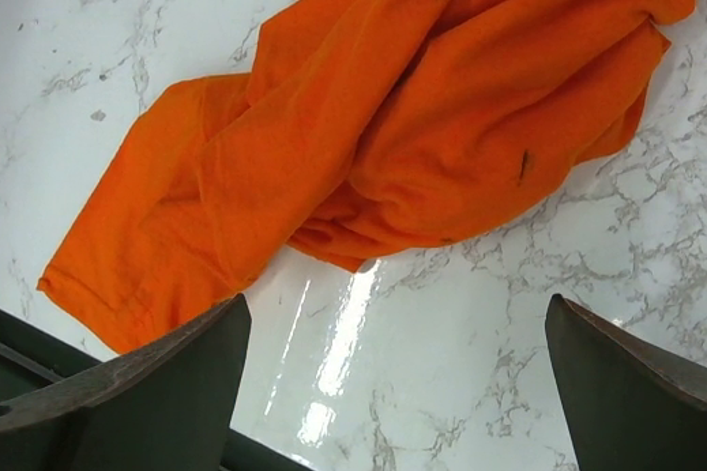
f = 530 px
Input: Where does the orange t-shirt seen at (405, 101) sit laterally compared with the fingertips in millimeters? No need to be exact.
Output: That's 4 mm to the right.
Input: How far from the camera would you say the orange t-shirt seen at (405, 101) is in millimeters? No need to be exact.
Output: Its depth is about 212 mm.
